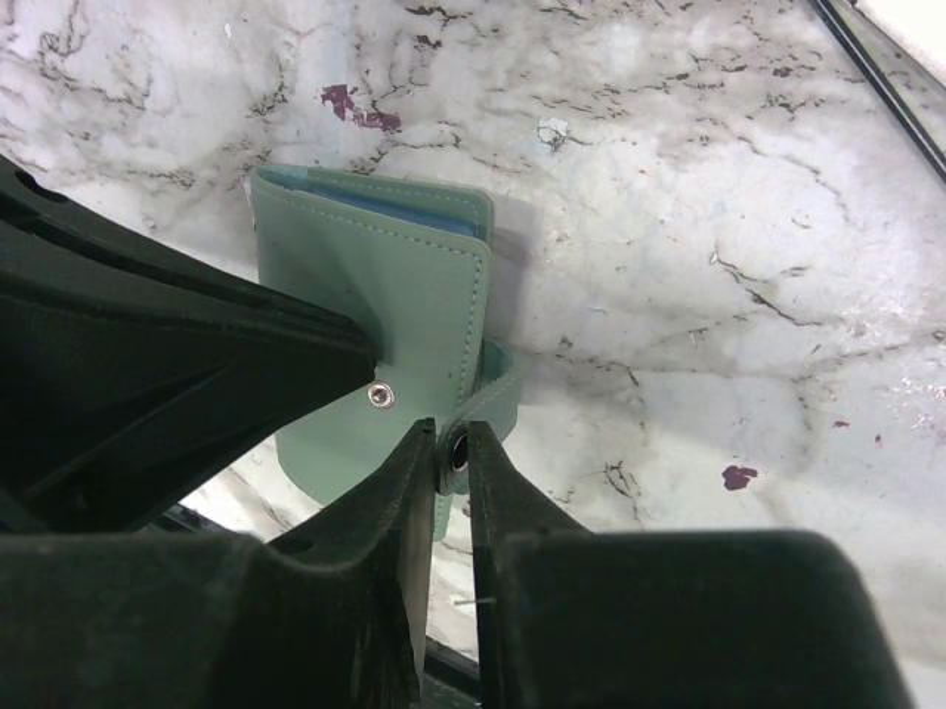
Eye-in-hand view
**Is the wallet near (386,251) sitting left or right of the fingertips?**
left

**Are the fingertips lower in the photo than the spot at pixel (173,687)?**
no

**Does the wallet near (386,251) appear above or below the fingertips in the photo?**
above

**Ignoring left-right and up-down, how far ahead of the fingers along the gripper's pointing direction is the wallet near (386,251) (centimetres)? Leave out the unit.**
4

